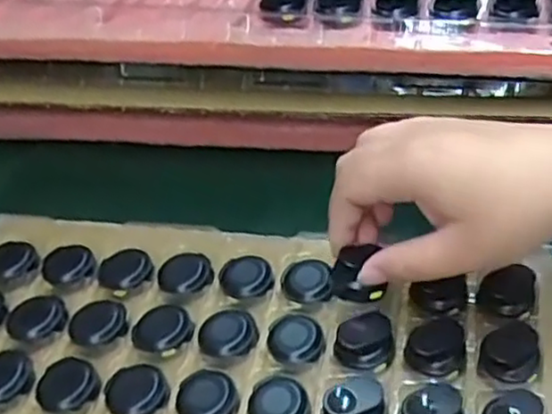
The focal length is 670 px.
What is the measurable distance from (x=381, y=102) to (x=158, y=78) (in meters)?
0.159

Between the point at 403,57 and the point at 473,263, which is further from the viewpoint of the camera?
the point at 403,57

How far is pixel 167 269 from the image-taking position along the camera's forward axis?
1.328 ft

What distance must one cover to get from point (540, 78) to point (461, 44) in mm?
52

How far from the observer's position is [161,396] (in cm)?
34.7

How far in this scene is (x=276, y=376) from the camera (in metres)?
0.342

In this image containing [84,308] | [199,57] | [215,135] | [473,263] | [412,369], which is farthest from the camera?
[215,135]

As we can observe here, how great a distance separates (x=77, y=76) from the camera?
1.640 ft

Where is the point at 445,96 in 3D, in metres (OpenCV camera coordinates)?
(0.111, -0.072, 0.429)

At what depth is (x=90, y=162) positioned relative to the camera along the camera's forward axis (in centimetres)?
53.6

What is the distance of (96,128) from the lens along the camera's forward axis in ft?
1.679

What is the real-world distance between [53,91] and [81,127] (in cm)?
3.2

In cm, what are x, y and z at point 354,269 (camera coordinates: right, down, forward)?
(3.9, 3.1, 33.5)

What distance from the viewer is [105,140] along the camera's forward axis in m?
0.515

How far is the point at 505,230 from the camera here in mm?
292

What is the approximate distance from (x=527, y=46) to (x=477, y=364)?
187 mm

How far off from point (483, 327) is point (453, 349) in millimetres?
22

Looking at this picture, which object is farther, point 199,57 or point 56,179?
point 56,179

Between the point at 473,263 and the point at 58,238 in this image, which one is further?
the point at 58,238

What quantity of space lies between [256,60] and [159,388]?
20.5 cm

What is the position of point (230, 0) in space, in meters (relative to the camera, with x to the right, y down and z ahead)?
(-0.031, -0.142, 0.465)

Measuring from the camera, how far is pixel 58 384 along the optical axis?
360mm

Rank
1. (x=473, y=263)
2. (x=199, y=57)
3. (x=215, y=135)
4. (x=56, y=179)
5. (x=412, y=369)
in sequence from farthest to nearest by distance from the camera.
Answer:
(x=56, y=179) > (x=215, y=135) > (x=199, y=57) > (x=412, y=369) > (x=473, y=263)
